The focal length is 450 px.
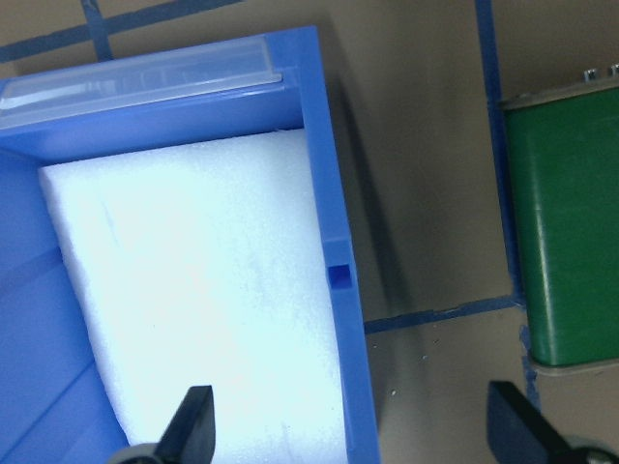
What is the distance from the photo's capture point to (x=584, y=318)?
0.25m

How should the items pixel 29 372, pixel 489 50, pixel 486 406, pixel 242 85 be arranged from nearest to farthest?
pixel 242 85 → pixel 29 372 → pixel 489 50 → pixel 486 406

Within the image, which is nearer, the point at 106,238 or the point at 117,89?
the point at 117,89

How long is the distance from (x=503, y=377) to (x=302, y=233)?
0.629 feet

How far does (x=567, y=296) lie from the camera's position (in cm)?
24.5

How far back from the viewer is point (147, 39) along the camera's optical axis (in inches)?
11.09

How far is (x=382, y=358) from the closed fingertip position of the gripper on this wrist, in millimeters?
181

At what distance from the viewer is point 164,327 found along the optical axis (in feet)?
0.98

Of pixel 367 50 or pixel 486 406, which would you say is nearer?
pixel 367 50

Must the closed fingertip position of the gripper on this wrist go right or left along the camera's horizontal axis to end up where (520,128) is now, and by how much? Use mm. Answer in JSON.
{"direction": "right", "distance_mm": 93}

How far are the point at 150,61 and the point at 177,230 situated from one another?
0.330ft

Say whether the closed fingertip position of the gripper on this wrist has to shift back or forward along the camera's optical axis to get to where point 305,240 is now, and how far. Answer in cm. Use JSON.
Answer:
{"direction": "forward", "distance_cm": 12.3}

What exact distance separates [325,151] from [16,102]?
17.1 centimetres

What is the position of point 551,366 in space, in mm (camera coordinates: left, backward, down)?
(-139, -259, 77)

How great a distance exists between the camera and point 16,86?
0.796 feet

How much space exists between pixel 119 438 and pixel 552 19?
0.40m

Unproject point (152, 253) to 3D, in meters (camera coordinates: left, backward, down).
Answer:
(0.102, -0.288, 0.013)

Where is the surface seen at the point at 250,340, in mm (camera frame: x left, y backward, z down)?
(42, -301, 72)

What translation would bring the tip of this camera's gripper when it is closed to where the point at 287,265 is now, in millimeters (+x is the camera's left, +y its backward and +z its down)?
(28, -128, -37)

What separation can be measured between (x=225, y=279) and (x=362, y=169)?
11.6 cm

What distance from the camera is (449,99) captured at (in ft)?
0.94

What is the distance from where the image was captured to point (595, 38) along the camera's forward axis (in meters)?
0.28

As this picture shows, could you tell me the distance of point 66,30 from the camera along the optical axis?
281mm

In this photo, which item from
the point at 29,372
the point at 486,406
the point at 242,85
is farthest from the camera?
the point at 486,406

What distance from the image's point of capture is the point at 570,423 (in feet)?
1.13

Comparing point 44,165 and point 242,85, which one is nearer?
point 242,85

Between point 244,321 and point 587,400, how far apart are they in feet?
0.88
